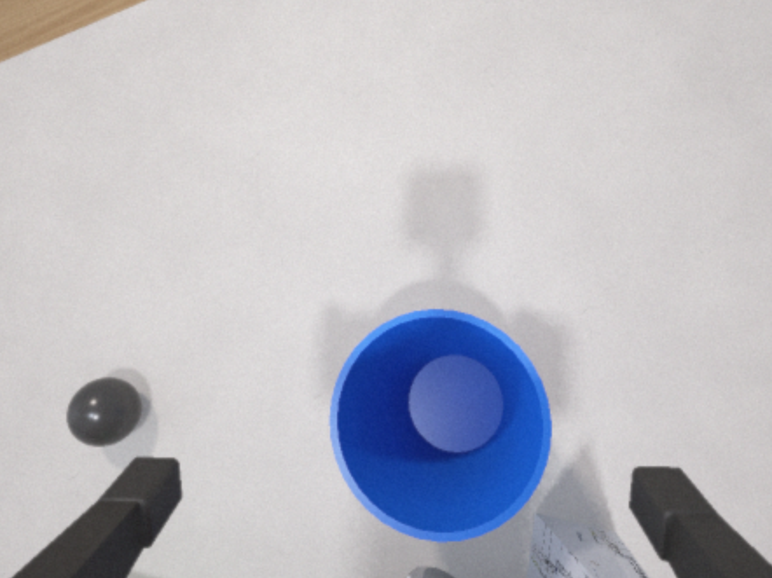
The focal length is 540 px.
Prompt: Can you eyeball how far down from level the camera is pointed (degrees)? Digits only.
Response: 76

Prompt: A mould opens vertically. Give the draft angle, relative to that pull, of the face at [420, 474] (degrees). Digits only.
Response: 7

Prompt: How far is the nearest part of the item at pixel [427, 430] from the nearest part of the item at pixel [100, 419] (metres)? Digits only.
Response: 0.154

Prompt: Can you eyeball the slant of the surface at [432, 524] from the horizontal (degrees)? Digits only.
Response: 81

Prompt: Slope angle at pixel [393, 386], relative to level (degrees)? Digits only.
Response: 83

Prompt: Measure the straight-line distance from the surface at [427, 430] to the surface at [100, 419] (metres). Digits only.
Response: 0.182

